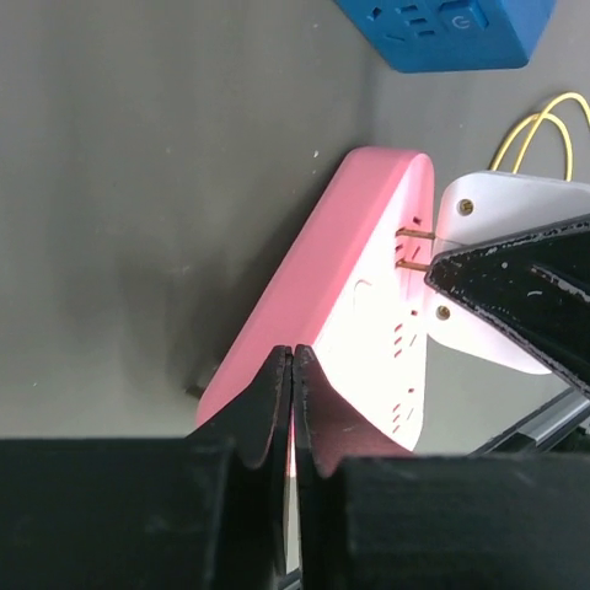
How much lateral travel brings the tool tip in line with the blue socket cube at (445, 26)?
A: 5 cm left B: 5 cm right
B: 5 cm right
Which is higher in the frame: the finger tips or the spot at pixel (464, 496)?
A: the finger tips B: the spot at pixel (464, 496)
A: the finger tips
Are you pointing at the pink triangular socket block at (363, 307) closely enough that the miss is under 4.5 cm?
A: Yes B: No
A: Yes
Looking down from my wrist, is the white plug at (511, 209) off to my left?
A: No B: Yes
A: No
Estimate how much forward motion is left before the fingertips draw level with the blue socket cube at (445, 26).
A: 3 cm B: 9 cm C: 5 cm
B: 9 cm
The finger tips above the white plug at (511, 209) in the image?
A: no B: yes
A: no
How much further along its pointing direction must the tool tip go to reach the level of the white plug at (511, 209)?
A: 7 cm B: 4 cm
B: 4 cm
